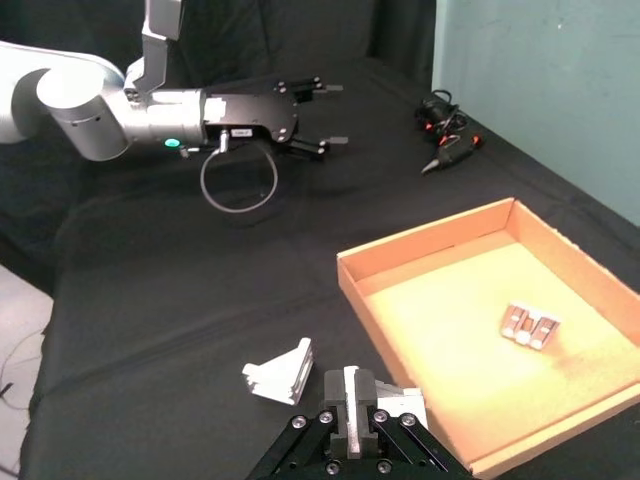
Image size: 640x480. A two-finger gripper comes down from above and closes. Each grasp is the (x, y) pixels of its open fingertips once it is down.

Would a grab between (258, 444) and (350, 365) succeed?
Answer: No

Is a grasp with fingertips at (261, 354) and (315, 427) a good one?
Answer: Yes

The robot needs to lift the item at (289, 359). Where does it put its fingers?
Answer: [[239, 418], [329, 345]]

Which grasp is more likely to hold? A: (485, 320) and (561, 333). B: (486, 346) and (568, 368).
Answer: A

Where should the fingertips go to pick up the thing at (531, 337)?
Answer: [[481, 312], [569, 356]]

